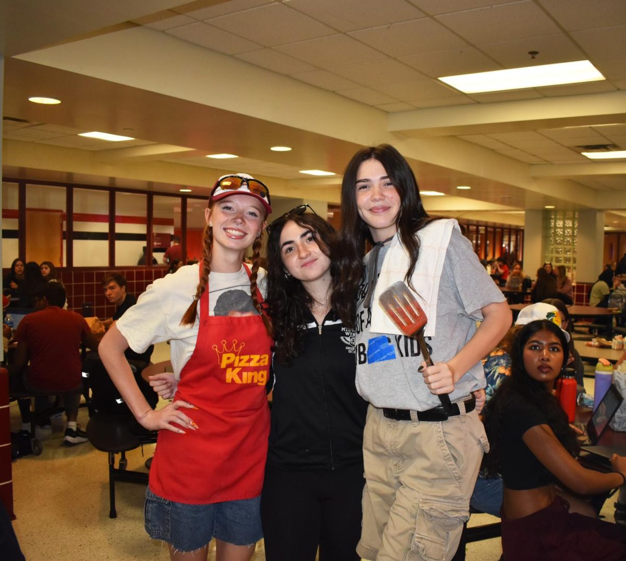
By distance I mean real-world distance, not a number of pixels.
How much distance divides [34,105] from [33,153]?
188 inches

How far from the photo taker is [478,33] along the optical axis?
418 cm

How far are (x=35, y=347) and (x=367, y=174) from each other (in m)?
4.00

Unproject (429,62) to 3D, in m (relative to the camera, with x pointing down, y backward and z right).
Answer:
(-1.78, -4.84, 0.95)

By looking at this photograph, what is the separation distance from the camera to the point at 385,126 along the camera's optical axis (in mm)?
6785

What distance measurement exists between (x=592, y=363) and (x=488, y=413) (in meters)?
5.68

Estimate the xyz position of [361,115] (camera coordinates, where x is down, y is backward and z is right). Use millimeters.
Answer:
(-1773, -6375, 518)

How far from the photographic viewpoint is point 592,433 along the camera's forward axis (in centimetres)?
276

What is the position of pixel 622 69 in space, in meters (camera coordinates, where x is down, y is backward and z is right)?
(-1.77, -5.00, 2.61)

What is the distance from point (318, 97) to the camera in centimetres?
579

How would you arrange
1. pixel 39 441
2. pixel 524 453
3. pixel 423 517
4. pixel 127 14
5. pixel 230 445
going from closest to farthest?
pixel 423 517 < pixel 230 445 < pixel 524 453 < pixel 127 14 < pixel 39 441

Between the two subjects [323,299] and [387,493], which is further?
[323,299]

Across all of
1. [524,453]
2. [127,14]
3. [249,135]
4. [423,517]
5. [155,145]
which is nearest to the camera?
[423,517]

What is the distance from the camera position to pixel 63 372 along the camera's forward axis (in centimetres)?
494

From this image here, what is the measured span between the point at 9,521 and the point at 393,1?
344 cm

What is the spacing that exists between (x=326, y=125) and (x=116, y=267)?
7930 mm

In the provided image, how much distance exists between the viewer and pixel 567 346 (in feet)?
8.98

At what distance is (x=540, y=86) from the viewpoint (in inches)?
217

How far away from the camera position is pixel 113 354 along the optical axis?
1.93 meters

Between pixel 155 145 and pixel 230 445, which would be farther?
pixel 155 145

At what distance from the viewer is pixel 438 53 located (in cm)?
461

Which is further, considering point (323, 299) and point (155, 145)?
point (155, 145)

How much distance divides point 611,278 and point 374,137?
9524mm
